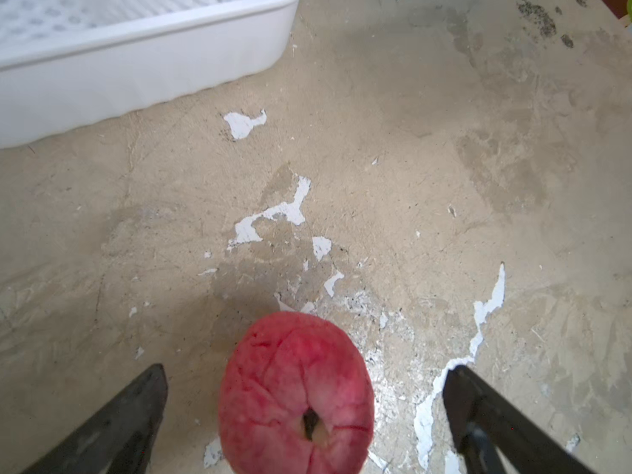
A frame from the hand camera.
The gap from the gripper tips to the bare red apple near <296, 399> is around 1 centimeter.
